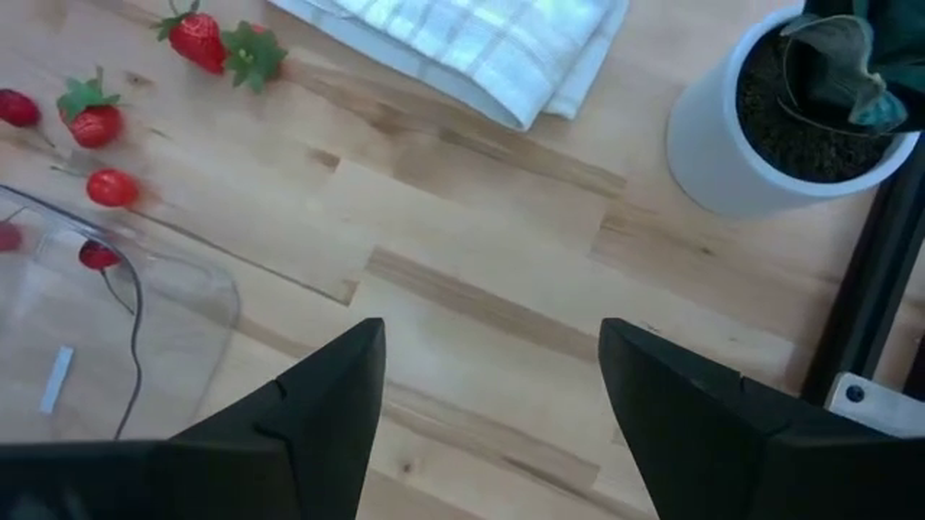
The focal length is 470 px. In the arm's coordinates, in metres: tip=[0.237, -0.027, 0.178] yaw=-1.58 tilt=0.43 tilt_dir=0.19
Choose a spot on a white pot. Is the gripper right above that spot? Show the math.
White pot: at (752, 145)
Going straight down, the gripper lands at: (502, 305)
Offset right in the image ≈ 0.124 m
Offset up in the image ≈ 0.082 m
Image right, in the arm's axes = (cos(yaw), sin(yaw)) = (cos(-1.58), sin(-1.58)) = (-0.009, -1.000)
Image up, in the arm's axes = (-sin(yaw), cos(yaw)) = (1.000, -0.009)
Move = offset right × image right + offset up × image up = 0.124 × (-0.009, -1.000) + 0.082 × (1.000, -0.009) = (0.081, -0.125) m
New position = tip + move = (0.237, -0.027) + (0.081, -0.125) = (0.318, -0.152) m
Length of the move = √(0.081² + (-0.125)²) = 0.149 m
Lined up (within 0.02 m)? 0.149 ≥ 0.02, so no
